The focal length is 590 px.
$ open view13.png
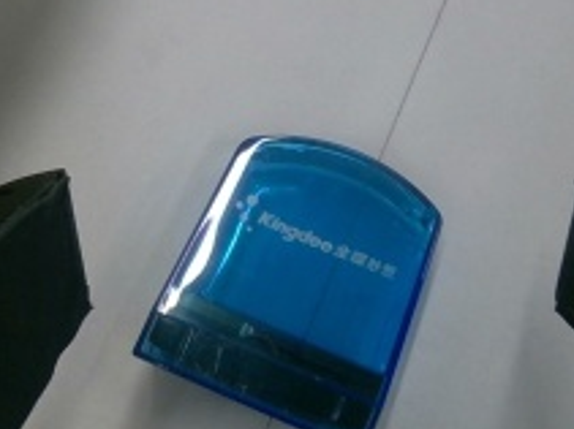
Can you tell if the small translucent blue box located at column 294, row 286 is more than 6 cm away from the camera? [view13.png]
yes

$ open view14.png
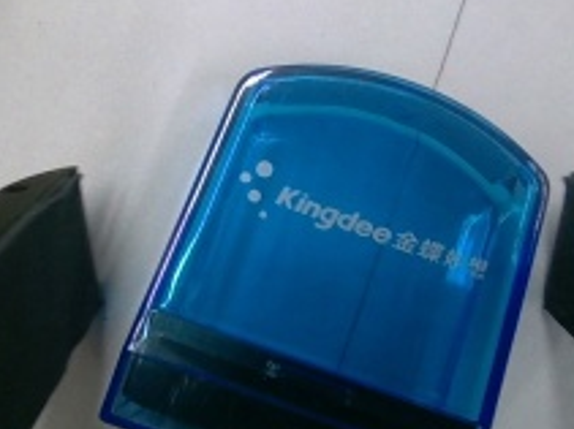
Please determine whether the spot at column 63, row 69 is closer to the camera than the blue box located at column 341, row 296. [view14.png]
no

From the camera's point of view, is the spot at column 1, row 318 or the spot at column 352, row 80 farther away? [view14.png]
spot at column 352, row 80

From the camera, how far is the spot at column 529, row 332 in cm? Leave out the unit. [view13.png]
13.8

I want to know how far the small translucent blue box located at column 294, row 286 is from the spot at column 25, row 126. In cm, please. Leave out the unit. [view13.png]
8.4

